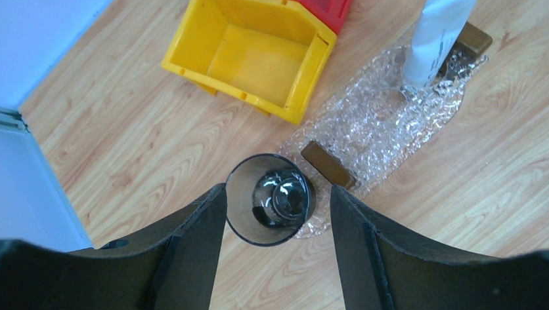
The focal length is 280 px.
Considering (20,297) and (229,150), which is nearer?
(20,297)

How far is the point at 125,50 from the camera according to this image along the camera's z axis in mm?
480

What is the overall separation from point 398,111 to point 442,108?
4.8 centimetres

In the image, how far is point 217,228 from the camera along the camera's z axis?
12.4 centimetres

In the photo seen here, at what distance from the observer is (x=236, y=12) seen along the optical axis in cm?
37.7

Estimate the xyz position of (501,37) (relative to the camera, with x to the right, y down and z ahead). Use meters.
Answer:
(0.255, -0.133, 0.312)

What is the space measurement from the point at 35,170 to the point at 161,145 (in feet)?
0.975

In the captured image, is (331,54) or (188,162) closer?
(331,54)

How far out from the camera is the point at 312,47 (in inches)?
13.05

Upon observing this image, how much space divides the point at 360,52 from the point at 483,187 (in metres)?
0.211

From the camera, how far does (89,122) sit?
0.483 m

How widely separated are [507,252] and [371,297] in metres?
0.298

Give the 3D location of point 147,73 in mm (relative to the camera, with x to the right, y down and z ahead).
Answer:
(-204, -131, 459)

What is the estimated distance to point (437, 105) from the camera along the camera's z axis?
1.044 ft

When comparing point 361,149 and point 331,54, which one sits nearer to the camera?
point 361,149

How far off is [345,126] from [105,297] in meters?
0.326

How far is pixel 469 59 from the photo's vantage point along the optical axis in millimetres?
254

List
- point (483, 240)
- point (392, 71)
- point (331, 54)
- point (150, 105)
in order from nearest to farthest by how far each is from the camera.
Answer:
point (483, 240), point (392, 71), point (331, 54), point (150, 105)

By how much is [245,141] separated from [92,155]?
0.272m

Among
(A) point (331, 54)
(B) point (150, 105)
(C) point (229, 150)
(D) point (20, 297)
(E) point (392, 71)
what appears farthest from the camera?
(B) point (150, 105)

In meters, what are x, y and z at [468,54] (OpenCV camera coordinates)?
(0.175, -0.091, 0.251)

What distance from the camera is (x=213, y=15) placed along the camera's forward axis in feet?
1.273

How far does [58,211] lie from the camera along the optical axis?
1.668 feet
